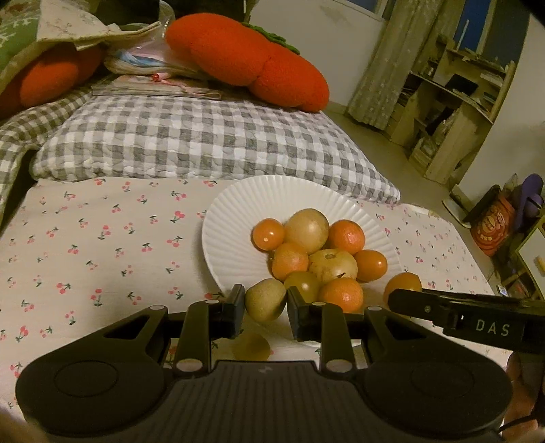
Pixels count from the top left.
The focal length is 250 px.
distance between the point at (432, 71) and the small greenish-yellow round fruit at (266, 304): 276 cm
the point at (231, 269) depth (from camera): 21 cm
shallower of the point at (295, 233) and the small greenish-yellow round fruit at (266, 304): the small greenish-yellow round fruit at (266, 304)
sensor-to-point at (424, 115) distance: 182 cm
lens-to-point at (432, 71) distance: 168 cm
